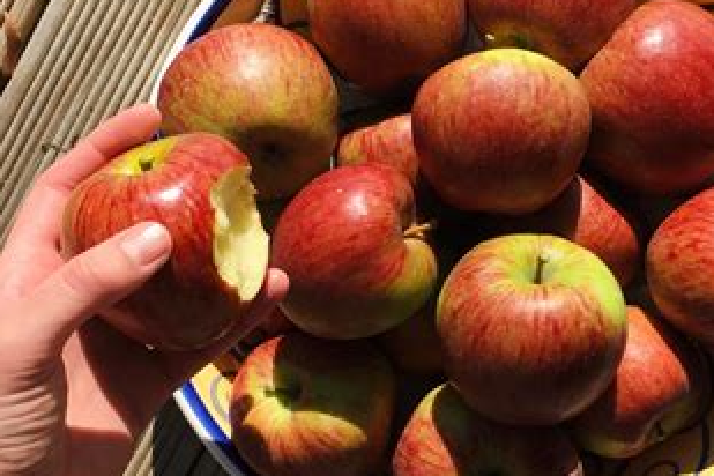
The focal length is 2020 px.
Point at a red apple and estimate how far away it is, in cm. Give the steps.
Pixel: (195, 229)
Opposite edges: (146, 144), (213, 343)
Size in the image = sqrt((213 - 146)^2 + (343 - 144)^2) = 210 px
True size: about 7.9 cm
Distance from the camera = focal length * true size / size in the image = 2020 * 7.9 / 210 = 76.0 cm
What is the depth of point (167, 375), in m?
0.83
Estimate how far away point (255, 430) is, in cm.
81.6
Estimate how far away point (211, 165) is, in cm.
76.6
